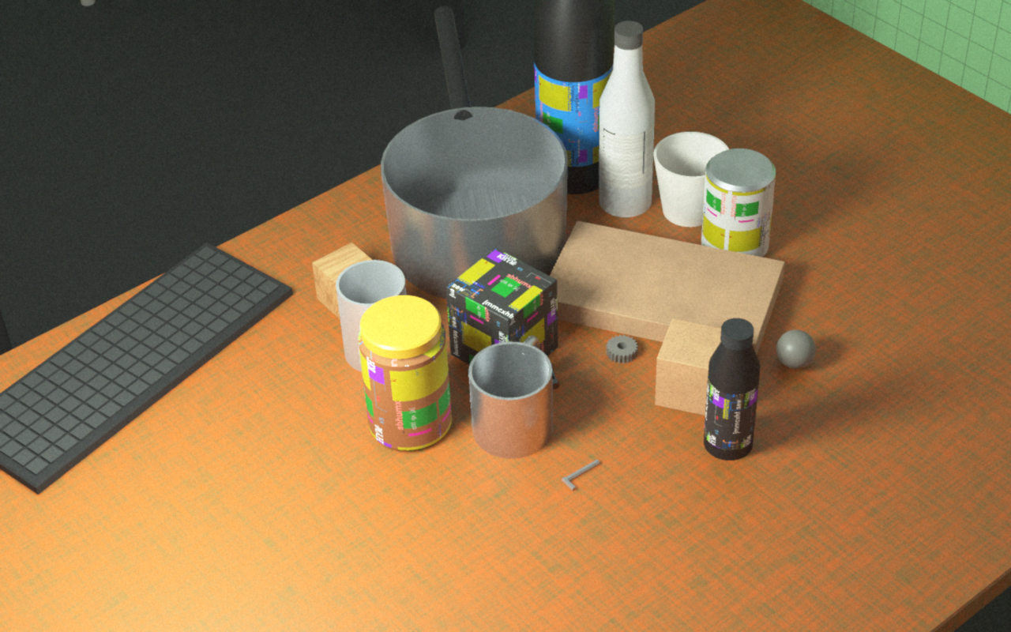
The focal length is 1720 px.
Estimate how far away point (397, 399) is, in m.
1.633
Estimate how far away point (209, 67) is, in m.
3.318
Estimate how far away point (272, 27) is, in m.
3.416
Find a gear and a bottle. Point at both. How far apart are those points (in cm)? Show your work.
Gear: at (622, 349), depth ≈ 176.9 cm
Bottle: at (626, 129), depth ≈ 186.1 cm
Offset in the image plane ≈ 23.7 cm
Depth offset = 186.1 − 176.9 = 9.2 cm
Total distance = √(offset in the image plane² + depth offset²) = √(23.7² + 9.2²) = 25.4 cm
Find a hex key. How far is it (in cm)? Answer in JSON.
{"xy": [577, 473], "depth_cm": 165.3}
